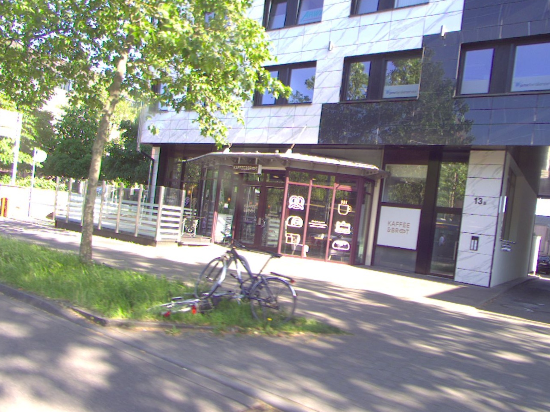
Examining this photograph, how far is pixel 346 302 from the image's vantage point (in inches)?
324

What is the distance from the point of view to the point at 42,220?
910 inches

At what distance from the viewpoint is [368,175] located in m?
14.9

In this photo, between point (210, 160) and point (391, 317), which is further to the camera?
point (210, 160)

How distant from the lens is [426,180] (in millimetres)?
15176

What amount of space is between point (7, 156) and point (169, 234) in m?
15.4

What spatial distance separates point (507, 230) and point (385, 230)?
5734mm

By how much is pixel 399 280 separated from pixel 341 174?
14.2 ft

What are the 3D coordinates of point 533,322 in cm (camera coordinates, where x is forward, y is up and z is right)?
(799, -230, 534)

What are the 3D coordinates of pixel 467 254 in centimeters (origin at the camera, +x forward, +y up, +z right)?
(1289, -148, 620)

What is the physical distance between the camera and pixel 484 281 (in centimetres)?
1247

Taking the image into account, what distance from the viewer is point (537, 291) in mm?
14231

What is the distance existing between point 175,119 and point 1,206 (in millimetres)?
9957

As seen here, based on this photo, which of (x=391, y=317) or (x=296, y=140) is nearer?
(x=391, y=317)

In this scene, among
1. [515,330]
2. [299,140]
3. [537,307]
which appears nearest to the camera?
[515,330]

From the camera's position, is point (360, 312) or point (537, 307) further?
point (537, 307)

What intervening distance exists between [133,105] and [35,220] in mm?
14534

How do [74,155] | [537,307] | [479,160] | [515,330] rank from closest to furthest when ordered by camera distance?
[515,330] < [537,307] < [479,160] < [74,155]

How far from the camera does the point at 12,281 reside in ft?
23.1

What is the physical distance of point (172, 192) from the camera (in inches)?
913

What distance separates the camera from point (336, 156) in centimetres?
1649

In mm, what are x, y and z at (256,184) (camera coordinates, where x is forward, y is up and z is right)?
(17088, 809, -670)

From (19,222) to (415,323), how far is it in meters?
19.6
